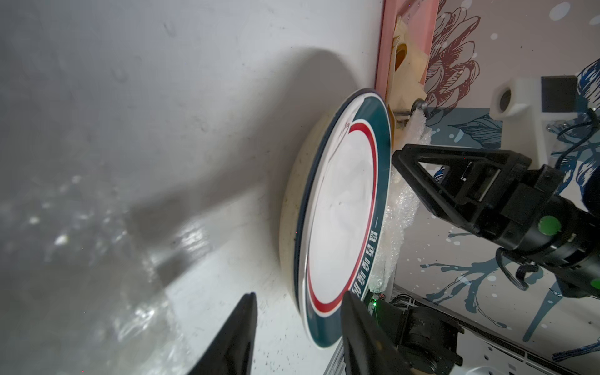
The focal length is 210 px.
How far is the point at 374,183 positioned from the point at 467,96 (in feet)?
1.450

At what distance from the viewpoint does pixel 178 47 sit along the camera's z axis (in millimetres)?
71

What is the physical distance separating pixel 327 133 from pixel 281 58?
44 mm

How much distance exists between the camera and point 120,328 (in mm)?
74

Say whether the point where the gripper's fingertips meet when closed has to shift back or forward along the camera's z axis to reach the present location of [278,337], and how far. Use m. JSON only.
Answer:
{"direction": "forward", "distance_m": 0.071}

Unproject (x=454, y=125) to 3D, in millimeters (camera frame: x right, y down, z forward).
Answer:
(384, -135, 515)

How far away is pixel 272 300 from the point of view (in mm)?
149

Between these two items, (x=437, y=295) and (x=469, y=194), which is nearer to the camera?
(x=469, y=194)

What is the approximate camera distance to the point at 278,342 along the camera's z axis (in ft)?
0.552

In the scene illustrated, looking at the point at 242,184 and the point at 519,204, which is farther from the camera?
the point at 519,204

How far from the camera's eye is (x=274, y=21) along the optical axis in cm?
10.1

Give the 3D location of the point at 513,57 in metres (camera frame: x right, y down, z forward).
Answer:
(0.432, -0.239, 0.421)

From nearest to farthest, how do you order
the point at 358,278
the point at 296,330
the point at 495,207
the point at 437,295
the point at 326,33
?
the point at 326,33
the point at 495,207
the point at 296,330
the point at 358,278
the point at 437,295

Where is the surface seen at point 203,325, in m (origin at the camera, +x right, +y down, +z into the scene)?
(-0.047, 0.066, 0.104)

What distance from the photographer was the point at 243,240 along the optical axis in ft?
0.378

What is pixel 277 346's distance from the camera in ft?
0.548

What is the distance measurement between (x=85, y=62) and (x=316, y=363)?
0.316 metres

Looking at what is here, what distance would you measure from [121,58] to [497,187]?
0.231m

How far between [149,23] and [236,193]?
66 mm

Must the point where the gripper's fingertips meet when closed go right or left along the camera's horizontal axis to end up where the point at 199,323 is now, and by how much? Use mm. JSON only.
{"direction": "left", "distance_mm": 48}

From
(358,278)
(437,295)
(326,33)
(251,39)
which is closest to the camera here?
(251,39)

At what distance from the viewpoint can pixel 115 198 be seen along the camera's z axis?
2.60 inches

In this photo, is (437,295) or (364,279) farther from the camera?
(437,295)

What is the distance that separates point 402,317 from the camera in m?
0.407

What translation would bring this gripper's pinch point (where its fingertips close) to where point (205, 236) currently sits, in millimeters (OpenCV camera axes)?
(-42, -28, 1)

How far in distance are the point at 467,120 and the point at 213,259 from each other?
61.7 centimetres

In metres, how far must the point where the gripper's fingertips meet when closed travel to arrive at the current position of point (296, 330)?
0.120
